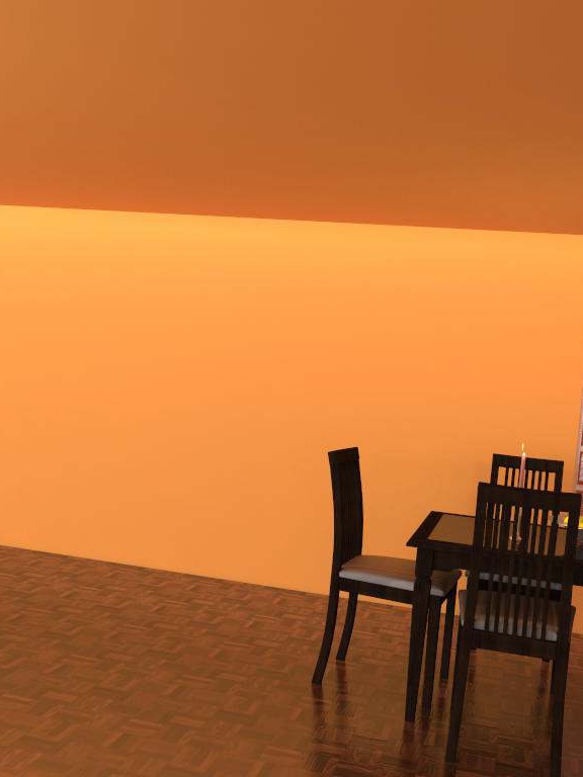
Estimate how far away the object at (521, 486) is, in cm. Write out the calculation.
Edge pixels: (523, 444), (517, 544)
Physical span ≈ 33.2 cm
Span in pixels = √((523 - 517)² + (544 - 444)²) = 100 px
Focal length ≈ 900 px
Distance from the camera = focal length · physical span / span in pixels = 900 · 33.2 / 100 = 298.8 cm
